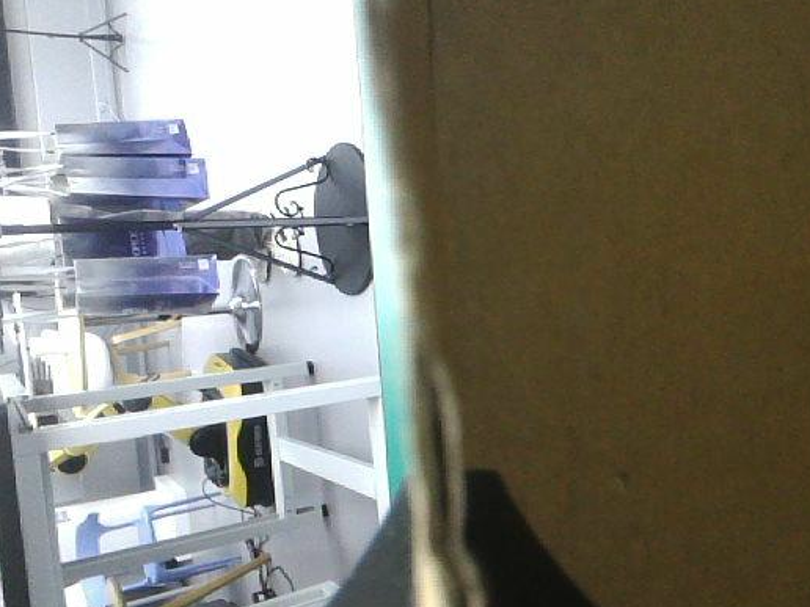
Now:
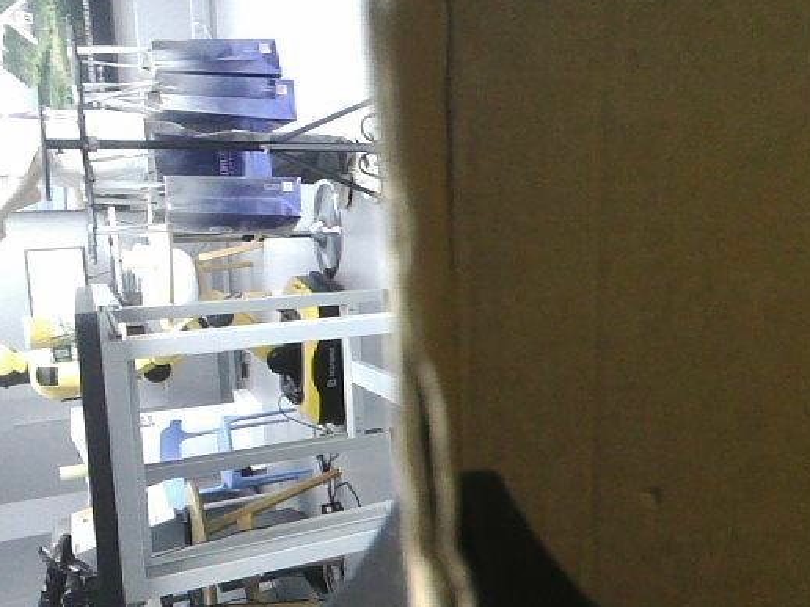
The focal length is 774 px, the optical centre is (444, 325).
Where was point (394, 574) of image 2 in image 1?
on the gripper
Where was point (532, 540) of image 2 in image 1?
on the gripper
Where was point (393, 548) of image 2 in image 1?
on the gripper
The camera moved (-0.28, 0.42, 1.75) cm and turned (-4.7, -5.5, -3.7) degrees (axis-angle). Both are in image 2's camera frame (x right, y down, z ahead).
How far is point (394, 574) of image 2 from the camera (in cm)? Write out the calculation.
Same point in image 1: it moves with the camera, so can't triangulate
Depth ~ 8.7 cm
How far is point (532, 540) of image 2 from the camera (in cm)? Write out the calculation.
Same point in image 1: it moves with the camera, so can't triangulate
Depth ~ 9.4 cm
